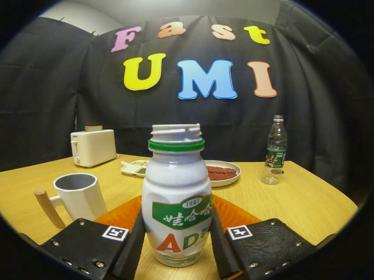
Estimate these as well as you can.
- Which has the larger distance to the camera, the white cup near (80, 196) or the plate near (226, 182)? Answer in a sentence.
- That's the plate.
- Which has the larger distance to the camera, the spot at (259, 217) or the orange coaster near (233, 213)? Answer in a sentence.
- That's the spot at (259, 217).
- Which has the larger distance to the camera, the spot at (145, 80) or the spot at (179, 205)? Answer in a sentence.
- That's the spot at (145, 80).
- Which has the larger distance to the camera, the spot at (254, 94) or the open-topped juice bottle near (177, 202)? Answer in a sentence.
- That's the spot at (254, 94).
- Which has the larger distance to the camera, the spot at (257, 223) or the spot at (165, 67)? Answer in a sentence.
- That's the spot at (165, 67).
